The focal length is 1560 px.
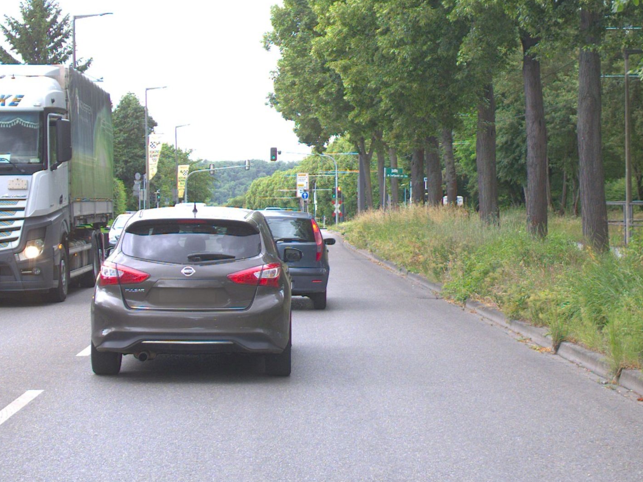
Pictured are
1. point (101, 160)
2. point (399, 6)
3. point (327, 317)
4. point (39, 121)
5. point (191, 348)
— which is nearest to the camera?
point (191, 348)

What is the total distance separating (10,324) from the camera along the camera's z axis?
20593 millimetres

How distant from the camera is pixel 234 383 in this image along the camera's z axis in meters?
13.5

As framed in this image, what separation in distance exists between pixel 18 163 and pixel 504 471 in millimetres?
17003

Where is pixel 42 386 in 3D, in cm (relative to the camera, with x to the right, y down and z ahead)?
(-236, 122, 1322)

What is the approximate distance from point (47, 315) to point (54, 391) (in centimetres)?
962

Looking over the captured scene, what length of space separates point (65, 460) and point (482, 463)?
98.4 inches

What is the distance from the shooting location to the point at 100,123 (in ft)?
94.8

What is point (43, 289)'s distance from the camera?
84.0ft

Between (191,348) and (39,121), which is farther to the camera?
(39,121)

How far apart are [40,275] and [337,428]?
48.4 ft

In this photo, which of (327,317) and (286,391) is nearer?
(286,391)

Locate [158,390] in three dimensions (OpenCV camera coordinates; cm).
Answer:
(-134, 122, 1289)

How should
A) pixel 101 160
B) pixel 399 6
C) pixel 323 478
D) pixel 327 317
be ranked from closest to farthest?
pixel 323 478 < pixel 327 317 < pixel 101 160 < pixel 399 6

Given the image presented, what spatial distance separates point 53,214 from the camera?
24875 mm

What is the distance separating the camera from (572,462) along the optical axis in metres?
9.62

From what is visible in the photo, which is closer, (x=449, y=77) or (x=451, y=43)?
(x=449, y=77)

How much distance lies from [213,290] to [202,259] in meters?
0.31

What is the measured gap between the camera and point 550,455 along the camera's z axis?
974 cm

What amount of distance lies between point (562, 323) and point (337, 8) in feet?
91.7

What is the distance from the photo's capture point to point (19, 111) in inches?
986

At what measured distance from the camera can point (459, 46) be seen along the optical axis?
38207 mm

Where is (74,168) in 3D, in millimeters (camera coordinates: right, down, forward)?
(-3996, -1165, 25235)
